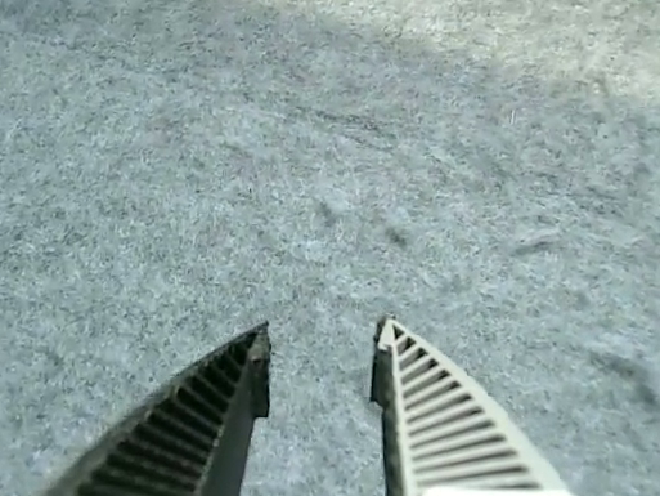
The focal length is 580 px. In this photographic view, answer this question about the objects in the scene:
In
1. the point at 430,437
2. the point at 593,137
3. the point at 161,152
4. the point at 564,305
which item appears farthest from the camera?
the point at 161,152

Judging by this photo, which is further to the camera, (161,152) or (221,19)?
(221,19)

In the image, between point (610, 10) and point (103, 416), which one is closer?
point (103, 416)

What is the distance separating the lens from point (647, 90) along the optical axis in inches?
8.47

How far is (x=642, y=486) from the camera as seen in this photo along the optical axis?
15.7cm

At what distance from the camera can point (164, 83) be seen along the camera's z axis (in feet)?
0.812

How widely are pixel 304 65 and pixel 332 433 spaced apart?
0.488ft

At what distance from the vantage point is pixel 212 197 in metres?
0.217

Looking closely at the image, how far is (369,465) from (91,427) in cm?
8.8

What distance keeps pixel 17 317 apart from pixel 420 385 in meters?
0.160

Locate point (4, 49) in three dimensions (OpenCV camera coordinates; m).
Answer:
(-0.155, -0.094, 0.271)

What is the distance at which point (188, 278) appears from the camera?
202 mm

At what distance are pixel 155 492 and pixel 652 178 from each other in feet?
0.608

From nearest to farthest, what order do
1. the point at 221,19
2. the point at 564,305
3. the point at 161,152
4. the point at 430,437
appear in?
the point at 430,437, the point at 564,305, the point at 161,152, the point at 221,19

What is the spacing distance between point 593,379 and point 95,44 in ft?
0.800

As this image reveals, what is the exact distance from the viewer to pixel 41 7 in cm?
28.2

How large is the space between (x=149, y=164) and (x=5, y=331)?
8.1 cm

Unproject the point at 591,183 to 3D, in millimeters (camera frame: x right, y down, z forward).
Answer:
(87, -22, 200)

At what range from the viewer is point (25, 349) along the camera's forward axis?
197 mm

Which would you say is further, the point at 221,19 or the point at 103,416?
the point at 221,19

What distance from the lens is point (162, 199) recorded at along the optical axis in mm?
219

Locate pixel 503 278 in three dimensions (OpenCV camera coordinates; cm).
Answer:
(5.5, 1.0, 18.8)

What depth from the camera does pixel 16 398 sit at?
0.619ft
